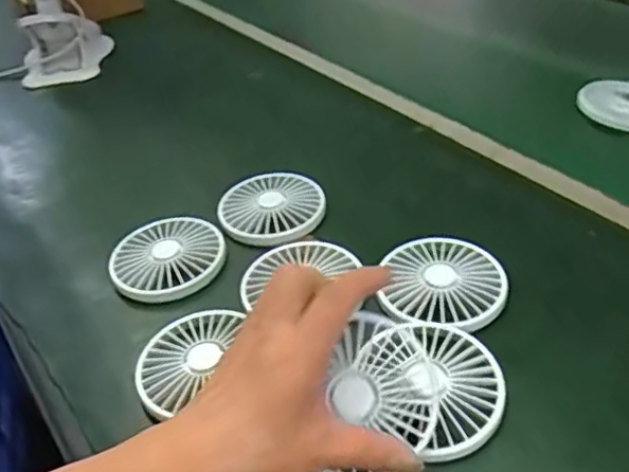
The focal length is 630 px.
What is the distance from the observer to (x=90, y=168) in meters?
0.88

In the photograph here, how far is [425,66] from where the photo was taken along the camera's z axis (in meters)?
1.56

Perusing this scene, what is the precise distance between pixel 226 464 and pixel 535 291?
250mm

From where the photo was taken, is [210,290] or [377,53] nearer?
[210,290]

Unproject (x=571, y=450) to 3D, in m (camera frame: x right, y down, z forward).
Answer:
(0.140, 0.117, 0.345)

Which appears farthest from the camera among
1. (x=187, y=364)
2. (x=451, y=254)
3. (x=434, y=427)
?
(x=451, y=254)

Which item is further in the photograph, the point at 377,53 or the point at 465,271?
the point at 377,53

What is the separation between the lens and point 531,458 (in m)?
0.34

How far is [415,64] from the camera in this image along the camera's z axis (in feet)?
5.19

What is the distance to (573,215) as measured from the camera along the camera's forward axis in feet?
1.64

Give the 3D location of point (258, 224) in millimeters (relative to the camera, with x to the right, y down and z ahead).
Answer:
(-45, -9, 514)

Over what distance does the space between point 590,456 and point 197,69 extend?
63.1cm

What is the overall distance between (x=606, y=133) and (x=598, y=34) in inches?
31.74

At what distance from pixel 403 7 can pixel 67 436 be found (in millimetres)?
1337

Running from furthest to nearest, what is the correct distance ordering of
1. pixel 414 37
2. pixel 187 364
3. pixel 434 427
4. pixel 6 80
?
pixel 414 37
pixel 6 80
pixel 187 364
pixel 434 427

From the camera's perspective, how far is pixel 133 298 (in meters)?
0.46

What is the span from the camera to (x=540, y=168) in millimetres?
545

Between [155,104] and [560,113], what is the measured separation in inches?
20.30

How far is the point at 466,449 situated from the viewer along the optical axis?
0.34 metres

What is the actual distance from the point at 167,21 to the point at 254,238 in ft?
1.34

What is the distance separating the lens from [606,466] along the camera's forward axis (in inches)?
13.28

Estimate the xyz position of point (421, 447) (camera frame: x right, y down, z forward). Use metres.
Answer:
(0.057, 0.112, 0.335)

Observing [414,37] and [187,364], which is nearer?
[187,364]
